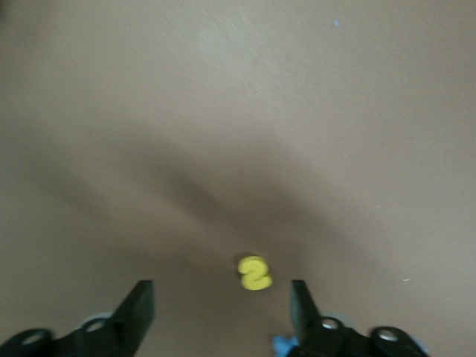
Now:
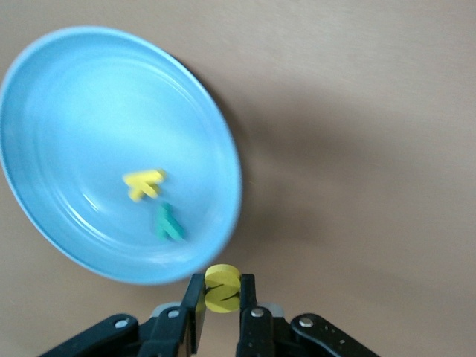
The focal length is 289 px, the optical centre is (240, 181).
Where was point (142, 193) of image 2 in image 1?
out of view
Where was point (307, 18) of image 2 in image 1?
out of view
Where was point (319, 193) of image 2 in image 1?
[91, 23]
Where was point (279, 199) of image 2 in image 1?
[44, 18]
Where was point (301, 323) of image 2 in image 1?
on the gripper
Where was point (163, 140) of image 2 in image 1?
out of view
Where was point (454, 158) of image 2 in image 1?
[229, 20]
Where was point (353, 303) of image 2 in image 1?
[109, 182]
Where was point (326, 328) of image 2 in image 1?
on the gripper
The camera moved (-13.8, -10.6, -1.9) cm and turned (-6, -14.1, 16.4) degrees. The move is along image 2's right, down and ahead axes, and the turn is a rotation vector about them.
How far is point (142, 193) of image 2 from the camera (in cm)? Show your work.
Match in image 1: out of view, so can't triangulate
Estimated depth ≈ 23.5 cm
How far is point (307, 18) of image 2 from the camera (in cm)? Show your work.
Match in image 1: out of view, so can't triangulate
Estimated depth ≈ 17.8 cm
